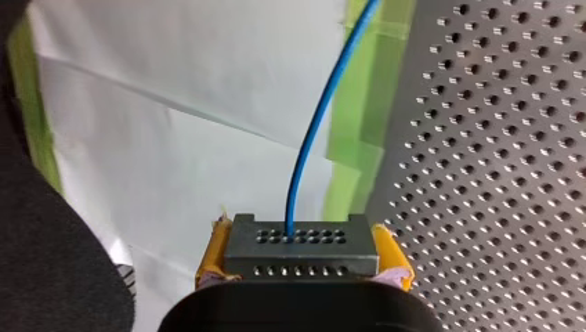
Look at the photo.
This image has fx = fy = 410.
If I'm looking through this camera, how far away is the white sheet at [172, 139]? ~465 millimetres
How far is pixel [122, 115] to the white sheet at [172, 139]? ~69 millimetres
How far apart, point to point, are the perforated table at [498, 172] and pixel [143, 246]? ~464 millimetres
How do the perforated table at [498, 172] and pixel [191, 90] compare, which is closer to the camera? the perforated table at [498, 172]
